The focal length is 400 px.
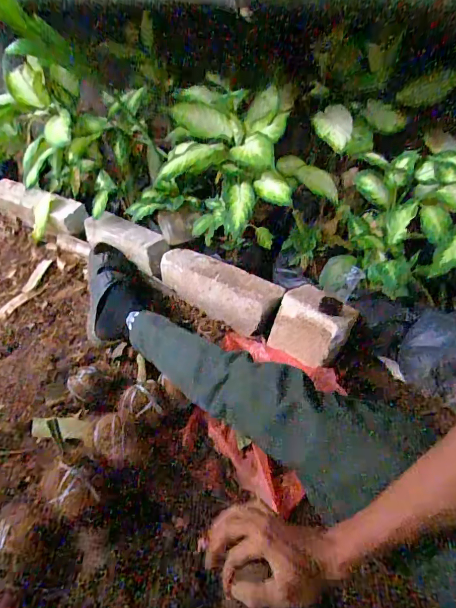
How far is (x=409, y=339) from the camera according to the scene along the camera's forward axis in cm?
83.6

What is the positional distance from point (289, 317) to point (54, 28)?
0.742 meters

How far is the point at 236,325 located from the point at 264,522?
19.52 inches

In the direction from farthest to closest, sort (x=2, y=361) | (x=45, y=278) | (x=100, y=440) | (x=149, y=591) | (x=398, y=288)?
1. (x=45, y=278)
2. (x=2, y=361)
3. (x=398, y=288)
4. (x=100, y=440)
5. (x=149, y=591)

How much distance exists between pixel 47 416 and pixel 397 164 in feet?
2.743

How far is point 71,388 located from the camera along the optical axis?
2.599 ft

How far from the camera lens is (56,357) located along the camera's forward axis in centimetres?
90.4

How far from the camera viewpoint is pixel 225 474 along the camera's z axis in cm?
71.1

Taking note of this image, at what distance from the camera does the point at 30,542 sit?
0.557m

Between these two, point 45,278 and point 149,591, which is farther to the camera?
point 45,278

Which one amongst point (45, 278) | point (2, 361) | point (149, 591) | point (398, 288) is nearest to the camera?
point (149, 591)

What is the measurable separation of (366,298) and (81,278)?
0.710 m

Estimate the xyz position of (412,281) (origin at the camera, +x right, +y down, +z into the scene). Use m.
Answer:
(0.367, -0.045, 0.792)

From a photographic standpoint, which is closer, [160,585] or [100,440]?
[160,585]

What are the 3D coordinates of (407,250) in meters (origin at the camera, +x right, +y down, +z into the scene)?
(0.354, -0.106, 0.783)

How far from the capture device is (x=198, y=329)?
953 mm

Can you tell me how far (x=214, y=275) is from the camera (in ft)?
2.968

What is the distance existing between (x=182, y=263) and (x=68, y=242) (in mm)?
373

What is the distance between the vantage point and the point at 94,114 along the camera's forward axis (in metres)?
1.048

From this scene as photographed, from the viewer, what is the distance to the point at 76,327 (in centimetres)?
95.7

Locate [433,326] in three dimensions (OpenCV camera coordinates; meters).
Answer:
(0.420, 0.044, 0.820)

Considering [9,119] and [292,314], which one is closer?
[292,314]

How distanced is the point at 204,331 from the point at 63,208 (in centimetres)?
54.8
